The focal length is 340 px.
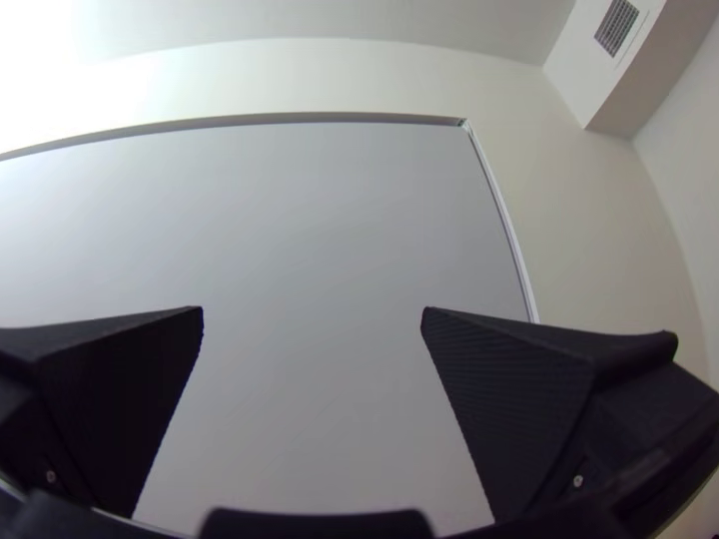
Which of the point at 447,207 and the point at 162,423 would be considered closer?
the point at 162,423

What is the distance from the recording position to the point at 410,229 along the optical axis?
0.751 metres

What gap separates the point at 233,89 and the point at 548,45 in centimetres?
124.8

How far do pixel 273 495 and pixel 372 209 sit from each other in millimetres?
633

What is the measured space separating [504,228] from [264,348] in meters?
0.619

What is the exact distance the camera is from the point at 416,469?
58.8 cm

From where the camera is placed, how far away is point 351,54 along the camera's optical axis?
3.122 feet

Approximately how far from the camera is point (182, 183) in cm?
69.8

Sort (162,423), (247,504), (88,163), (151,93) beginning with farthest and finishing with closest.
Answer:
(151,93) > (88,163) > (247,504) > (162,423)

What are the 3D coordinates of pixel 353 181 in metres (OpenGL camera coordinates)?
(-0.013, 0.203, -0.772)

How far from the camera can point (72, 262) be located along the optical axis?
0.582m

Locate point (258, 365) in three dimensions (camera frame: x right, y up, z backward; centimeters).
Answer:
(-18.4, -18.4, -60.5)

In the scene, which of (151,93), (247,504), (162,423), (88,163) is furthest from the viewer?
(151,93)

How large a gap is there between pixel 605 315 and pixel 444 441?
1.901ft

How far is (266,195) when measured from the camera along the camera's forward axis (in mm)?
723

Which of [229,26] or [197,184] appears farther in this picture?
[229,26]

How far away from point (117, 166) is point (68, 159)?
199mm

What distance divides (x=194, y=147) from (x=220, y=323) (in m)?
0.448

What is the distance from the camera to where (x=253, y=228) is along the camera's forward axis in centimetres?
69.1

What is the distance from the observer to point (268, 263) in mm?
673

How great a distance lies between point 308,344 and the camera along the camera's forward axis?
0.634m

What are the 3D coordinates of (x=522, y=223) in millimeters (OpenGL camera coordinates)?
(432, 110, -824)
